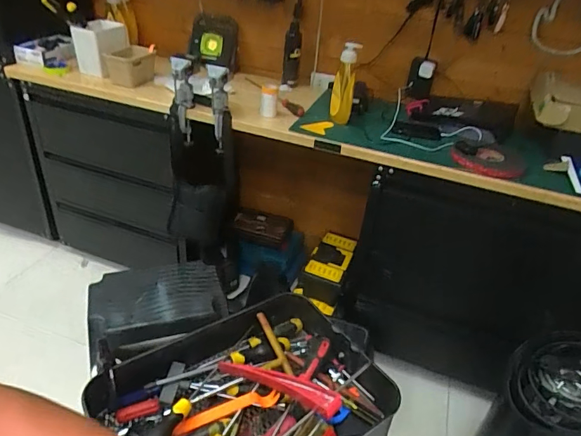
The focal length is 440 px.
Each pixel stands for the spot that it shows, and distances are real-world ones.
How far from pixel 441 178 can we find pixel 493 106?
38.0cm

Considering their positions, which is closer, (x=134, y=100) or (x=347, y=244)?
(x=134, y=100)

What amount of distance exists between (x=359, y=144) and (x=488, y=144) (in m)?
0.38

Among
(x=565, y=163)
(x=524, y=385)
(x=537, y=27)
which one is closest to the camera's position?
(x=524, y=385)

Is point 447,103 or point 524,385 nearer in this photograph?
point 524,385

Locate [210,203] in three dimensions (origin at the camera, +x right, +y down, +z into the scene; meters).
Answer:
(-0.292, -0.052, 1.616)

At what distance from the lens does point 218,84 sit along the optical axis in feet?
4.21

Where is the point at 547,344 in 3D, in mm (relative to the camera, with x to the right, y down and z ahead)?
(591, 291, 1020)

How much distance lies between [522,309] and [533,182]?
1.412 feet

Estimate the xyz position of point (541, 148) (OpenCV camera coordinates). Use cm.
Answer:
(71.9, -19.9, 127.1)

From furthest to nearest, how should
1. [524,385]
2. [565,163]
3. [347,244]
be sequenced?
[347,244]
[565,163]
[524,385]

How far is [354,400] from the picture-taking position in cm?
74.0

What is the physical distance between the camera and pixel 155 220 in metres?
1.74

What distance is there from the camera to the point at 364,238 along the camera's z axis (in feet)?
4.92

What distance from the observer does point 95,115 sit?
1.58 m

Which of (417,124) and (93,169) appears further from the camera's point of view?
(93,169)

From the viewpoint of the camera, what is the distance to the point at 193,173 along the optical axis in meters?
1.56

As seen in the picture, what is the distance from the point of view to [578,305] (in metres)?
1.32

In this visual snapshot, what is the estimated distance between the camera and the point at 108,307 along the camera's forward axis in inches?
51.21

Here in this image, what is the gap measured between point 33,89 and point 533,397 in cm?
183.9

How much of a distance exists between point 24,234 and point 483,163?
2036 millimetres

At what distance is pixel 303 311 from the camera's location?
83.6 cm

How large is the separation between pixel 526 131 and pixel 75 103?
1.51m
